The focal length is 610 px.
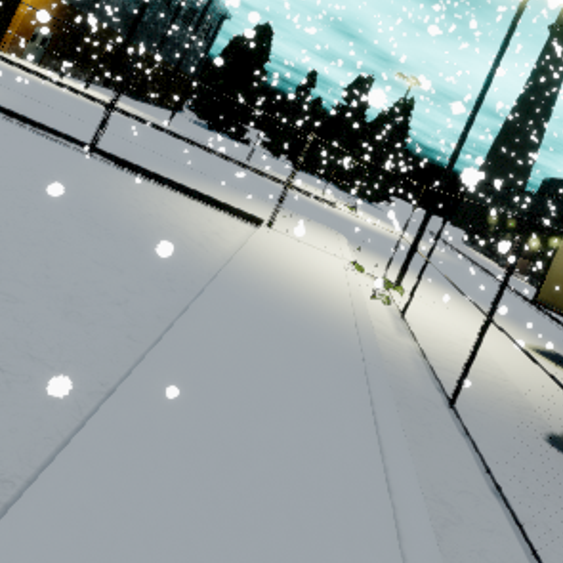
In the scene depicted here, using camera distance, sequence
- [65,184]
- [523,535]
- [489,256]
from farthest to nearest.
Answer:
[489,256]
[65,184]
[523,535]

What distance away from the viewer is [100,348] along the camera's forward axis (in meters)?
6.70

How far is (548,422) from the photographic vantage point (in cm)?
1111

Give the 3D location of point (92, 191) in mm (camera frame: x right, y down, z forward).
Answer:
(-3746, -1949, 13478)

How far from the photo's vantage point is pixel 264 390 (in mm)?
6852

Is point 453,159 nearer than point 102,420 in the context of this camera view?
No

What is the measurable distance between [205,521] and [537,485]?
4.93m

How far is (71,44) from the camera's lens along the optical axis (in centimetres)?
5010

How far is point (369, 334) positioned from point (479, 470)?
3.52 meters

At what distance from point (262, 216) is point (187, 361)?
42.1 feet

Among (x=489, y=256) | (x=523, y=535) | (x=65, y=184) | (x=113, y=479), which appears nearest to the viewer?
(x=113, y=479)

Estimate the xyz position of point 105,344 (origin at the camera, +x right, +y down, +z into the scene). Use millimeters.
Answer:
(-1662, 548, 6838)

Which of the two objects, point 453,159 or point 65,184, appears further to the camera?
point 453,159

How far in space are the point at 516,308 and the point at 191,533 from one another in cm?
2586

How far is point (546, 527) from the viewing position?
6677mm

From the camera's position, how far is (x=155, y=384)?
6.04 metres

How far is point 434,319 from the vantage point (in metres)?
15.6

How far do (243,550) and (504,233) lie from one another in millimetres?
59384

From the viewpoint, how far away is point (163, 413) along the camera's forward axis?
5618mm

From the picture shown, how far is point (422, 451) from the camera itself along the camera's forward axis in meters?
7.35

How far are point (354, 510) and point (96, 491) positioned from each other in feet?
6.49

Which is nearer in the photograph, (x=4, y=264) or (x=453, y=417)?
(x=4, y=264)

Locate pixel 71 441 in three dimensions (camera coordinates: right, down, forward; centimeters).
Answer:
(-133, 101, 479)
